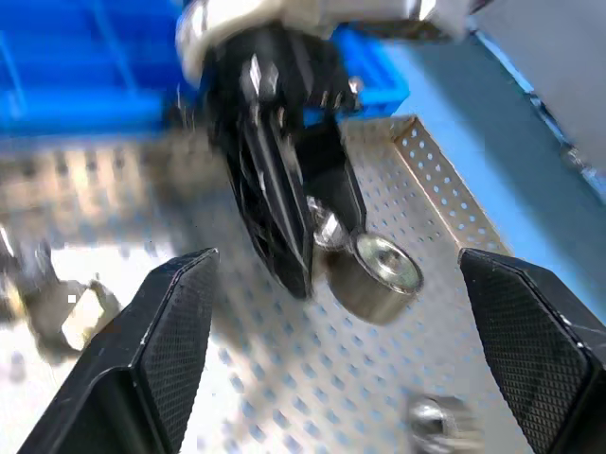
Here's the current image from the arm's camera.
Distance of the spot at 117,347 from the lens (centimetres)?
6.1 centimetres
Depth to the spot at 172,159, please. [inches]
9.4 inches
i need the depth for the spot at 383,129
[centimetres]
35.7 centimetres
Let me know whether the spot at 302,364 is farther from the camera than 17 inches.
no
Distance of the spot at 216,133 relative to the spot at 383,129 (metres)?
0.220 metres
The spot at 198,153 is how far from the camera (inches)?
9.8 inches
